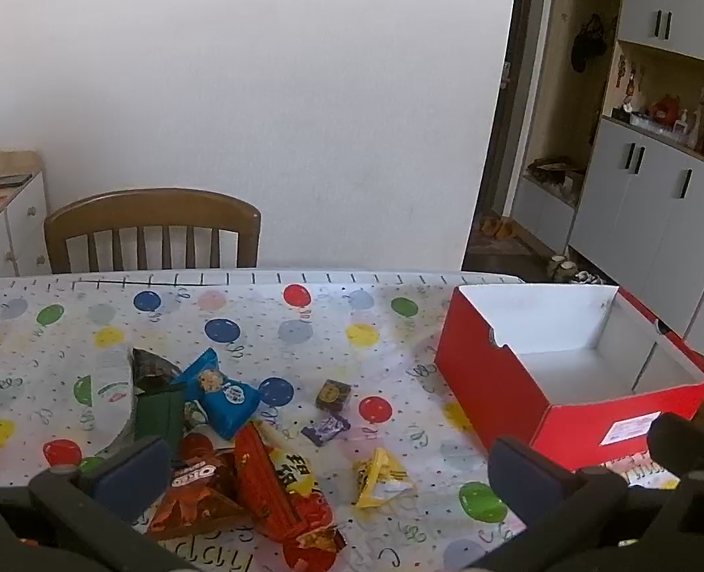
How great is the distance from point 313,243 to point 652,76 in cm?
225.6

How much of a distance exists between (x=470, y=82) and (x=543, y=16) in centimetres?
191.3

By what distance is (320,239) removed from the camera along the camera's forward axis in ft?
4.755

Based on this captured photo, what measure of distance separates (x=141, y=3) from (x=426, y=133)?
85.7cm

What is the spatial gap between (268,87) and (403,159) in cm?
43.8

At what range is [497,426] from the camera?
454 millimetres

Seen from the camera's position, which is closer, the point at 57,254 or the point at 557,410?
the point at 557,410

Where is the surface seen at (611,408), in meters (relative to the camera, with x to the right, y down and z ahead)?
(0.240, 0.108, 0.400)

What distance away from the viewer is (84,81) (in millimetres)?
1040

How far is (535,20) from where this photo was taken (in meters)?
2.678

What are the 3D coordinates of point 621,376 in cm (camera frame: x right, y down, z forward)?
(38.0, 11.9, 61.0)

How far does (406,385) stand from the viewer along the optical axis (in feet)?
1.795

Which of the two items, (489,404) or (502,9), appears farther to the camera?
(502,9)

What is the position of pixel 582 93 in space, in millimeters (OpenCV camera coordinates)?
(1517, -1289, 2826)

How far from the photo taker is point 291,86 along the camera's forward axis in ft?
3.967

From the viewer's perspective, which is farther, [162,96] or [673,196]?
[673,196]

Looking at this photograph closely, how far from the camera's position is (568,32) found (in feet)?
8.776

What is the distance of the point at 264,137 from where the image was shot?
49.52 inches

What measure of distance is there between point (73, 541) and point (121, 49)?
1.273m

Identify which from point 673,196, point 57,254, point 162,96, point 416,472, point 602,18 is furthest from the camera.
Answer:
point 602,18

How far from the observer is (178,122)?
1.172 m

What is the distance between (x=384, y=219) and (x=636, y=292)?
1.528 metres

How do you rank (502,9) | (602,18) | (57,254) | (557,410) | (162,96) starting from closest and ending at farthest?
(557,410)
(57,254)
(162,96)
(502,9)
(602,18)
